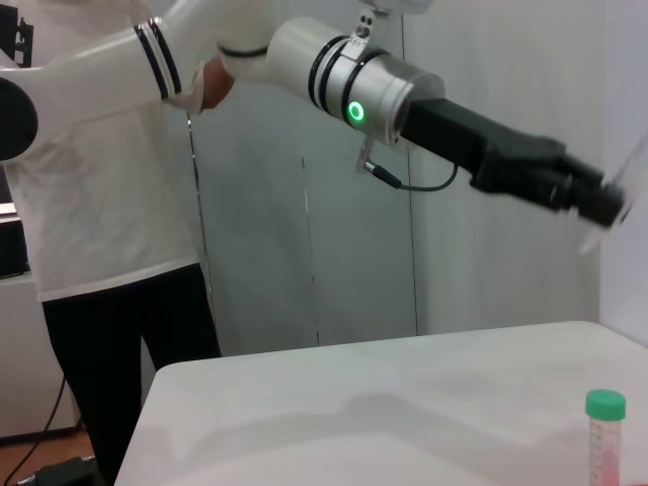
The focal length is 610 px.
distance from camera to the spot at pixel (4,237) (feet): 7.4
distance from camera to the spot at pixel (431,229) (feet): 6.7
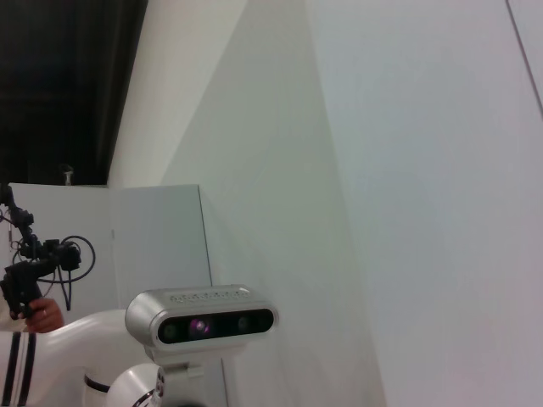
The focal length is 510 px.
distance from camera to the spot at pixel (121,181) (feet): 18.0
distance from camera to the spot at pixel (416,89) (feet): 2.5
